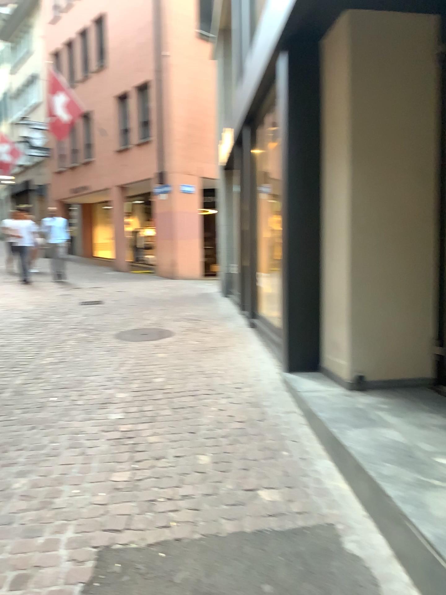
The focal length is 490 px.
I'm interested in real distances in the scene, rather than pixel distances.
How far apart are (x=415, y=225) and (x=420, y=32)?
52.0 inches

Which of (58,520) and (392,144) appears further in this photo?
(392,144)

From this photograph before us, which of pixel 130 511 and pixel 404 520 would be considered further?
pixel 130 511

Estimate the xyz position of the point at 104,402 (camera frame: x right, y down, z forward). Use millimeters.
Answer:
(-872, 824, 3641)

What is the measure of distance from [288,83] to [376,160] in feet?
3.50

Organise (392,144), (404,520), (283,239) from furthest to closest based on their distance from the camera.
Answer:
(283,239)
(392,144)
(404,520)

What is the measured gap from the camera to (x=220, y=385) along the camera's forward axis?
3.92 metres

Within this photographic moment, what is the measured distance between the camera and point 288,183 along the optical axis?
3.96 meters

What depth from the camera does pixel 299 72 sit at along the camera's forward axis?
3895 millimetres

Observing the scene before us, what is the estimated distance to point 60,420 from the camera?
131 inches

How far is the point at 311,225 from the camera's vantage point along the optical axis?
13.0ft

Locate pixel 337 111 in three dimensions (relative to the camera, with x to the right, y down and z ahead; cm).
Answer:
(83, -129, 353)

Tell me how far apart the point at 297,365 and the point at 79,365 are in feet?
6.74

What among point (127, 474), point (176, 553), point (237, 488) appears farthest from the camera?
point (127, 474)

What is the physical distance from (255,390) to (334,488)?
1.47 m

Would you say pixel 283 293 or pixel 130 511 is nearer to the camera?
pixel 130 511

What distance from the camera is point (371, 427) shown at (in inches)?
105

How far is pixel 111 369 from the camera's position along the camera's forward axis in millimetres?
4441

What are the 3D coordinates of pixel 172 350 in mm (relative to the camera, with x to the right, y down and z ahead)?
(-508, 607, 4969)

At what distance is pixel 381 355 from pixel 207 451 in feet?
4.82

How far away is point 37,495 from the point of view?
7.86 feet

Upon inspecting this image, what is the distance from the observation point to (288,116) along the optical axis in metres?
3.97

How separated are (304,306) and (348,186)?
1.05 metres
